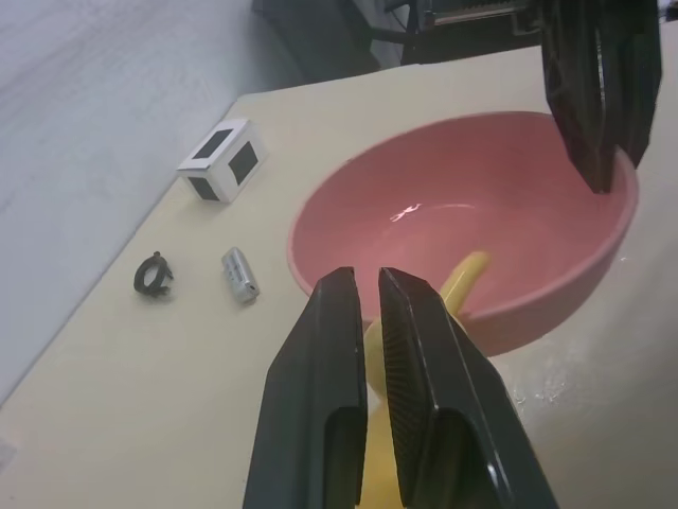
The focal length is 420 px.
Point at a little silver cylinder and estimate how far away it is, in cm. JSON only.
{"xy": [241, 274], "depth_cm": 43.4}
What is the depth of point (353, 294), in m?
0.08
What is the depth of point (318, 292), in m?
0.08
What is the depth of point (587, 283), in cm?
12.6
